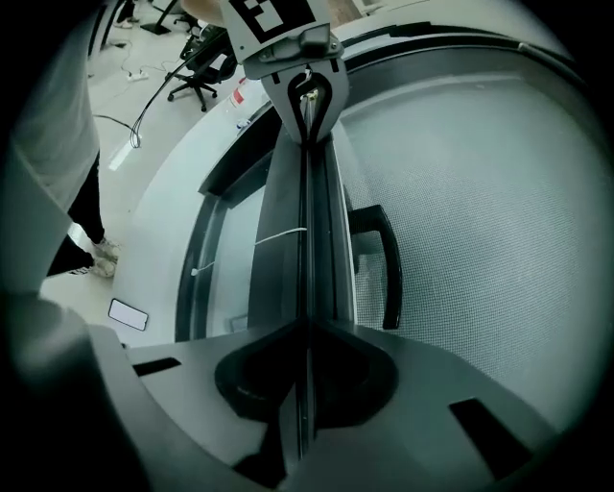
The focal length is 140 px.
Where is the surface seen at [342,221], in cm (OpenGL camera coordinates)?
(3.0, 2.2, -12.8)

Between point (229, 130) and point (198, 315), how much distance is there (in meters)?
1.174

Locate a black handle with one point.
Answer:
(389, 258)

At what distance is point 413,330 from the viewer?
129 millimetres

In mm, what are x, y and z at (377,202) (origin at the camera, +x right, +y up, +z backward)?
(97, 62, -191)

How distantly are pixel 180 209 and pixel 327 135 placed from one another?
30.89 inches

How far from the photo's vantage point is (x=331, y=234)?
129mm

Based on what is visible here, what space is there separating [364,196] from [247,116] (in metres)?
1.259

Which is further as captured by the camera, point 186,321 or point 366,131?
point 186,321

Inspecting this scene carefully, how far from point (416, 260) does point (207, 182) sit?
84.2 cm

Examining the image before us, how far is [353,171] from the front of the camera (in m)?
0.234

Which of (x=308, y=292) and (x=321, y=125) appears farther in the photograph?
(x=321, y=125)

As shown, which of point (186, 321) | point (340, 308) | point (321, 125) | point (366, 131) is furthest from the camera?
point (186, 321)

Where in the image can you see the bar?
[307,210]

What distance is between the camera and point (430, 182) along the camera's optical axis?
15.3 centimetres

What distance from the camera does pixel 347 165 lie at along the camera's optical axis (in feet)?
0.806

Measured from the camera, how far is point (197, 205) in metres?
0.640

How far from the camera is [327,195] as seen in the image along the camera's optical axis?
0.463 ft

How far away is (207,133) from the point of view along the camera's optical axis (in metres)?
0.669
